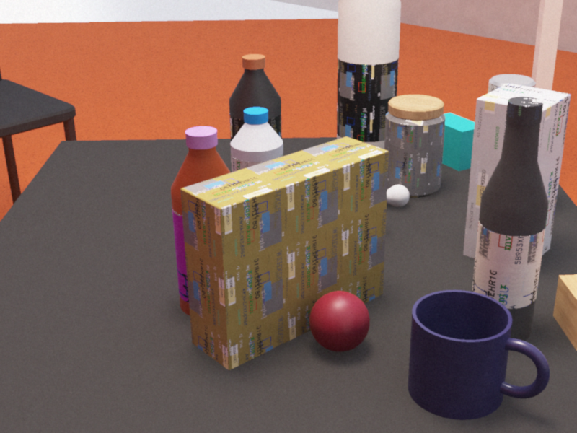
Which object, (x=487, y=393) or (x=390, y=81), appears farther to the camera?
(x=390, y=81)

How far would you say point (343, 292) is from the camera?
75.4 cm

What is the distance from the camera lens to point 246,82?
1.047 meters

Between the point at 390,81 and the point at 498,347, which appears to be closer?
the point at 498,347

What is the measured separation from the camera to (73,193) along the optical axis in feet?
3.677

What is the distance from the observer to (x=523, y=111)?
691 mm

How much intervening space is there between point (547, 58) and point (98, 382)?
186.0 cm

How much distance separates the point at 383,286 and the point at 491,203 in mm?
191

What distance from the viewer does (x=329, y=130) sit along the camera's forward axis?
3.263m

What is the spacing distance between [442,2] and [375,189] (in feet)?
14.444

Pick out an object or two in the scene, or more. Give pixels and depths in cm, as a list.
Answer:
- bottle (513,219): 71.7 cm
- ball (339,321): 73.2 cm

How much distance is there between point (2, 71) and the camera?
4.196 m

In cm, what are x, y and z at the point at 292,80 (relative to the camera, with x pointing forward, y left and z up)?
(396.6, -1.9, 66.8)

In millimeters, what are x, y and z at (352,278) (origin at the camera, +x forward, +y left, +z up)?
(815, -64, -62)

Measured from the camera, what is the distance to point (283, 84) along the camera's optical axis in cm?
389.7

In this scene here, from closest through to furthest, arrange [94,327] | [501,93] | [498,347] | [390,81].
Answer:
[498,347]
[94,327]
[501,93]
[390,81]

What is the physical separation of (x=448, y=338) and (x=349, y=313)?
0.116 metres

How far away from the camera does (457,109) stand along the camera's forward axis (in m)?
3.503
